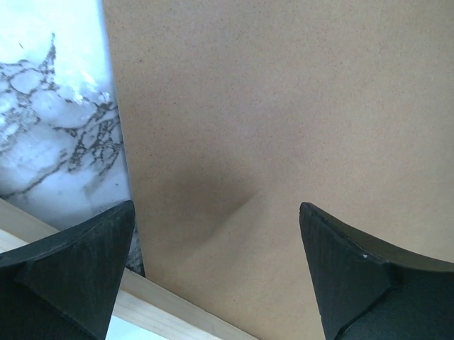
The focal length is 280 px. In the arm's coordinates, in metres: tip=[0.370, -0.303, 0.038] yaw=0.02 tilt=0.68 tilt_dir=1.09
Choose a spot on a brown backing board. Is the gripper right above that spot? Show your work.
Brown backing board: pixel (262, 106)
Spot straight below the gripper: (206, 196)
Gap right in the image: about 0.035 m
Gap up in the image: about 0.052 m
Image right, in the arm's axes = (cos(yaw), sin(yaw)) = (cos(0.02), sin(0.02)) = (1.000, 0.020)
Image up, in the arm's axes = (-sin(yaw), cos(yaw)) = (-0.020, 1.000)
Move = gap right * image right + gap up * image up = 0.035 * (1.000, 0.020) + 0.052 * (-0.020, 1.000) = (0.034, 0.053) m
Goal = tip + move = (0.370, -0.303) + (0.034, 0.053) = (0.404, -0.250) m
Distance to move = sqrt(0.034^2 + 0.053^2) = 0.063 m
Lined up (within 0.02 m)? 0.063 >= 0.02, so no
